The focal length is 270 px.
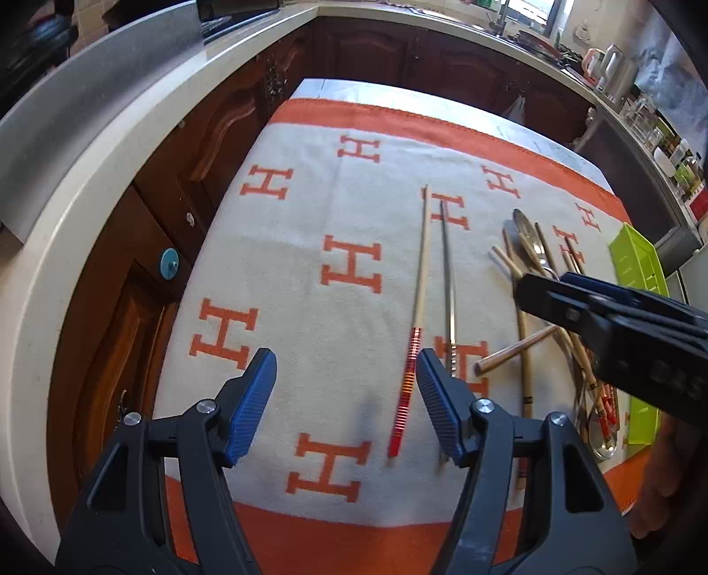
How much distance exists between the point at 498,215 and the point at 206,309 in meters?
0.286

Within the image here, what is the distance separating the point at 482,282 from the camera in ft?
0.692

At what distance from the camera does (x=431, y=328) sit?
19.0 centimetres

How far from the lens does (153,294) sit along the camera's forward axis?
0.816 feet

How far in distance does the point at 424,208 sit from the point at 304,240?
115mm

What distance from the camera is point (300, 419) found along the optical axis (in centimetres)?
15.5

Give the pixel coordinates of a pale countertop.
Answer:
[67,199]

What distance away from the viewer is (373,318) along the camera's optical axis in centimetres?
19.0

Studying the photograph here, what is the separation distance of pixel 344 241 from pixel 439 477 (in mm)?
193

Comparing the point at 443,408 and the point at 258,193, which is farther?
the point at 258,193

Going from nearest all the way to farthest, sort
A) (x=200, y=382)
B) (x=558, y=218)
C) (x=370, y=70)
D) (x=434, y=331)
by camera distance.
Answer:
(x=200, y=382) → (x=434, y=331) → (x=558, y=218) → (x=370, y=70)

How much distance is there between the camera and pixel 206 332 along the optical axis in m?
0.175

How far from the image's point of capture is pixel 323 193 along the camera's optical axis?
0.241 meters

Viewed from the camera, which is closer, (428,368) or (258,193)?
(428,368)

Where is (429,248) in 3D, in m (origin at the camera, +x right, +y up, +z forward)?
(0.069, 0.025, 0.221)

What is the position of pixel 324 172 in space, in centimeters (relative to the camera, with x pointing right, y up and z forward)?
(-2.2, 10.5, 25.4)

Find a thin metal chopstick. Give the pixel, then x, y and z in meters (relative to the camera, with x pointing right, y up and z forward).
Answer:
(449, 292), at (0.081, -0.011, 0.204)

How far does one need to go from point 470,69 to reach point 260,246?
93.5 cm

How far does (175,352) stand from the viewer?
16.6cm
